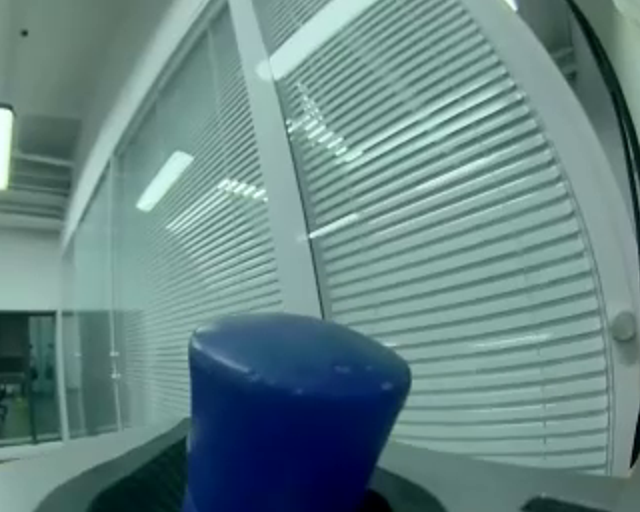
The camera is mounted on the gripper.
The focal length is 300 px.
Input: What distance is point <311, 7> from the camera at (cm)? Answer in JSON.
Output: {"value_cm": 64}
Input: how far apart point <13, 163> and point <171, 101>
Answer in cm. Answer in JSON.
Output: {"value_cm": 297}
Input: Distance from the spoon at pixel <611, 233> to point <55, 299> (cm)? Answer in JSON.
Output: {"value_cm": null}
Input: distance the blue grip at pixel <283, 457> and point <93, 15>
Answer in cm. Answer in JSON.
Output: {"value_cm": 312}
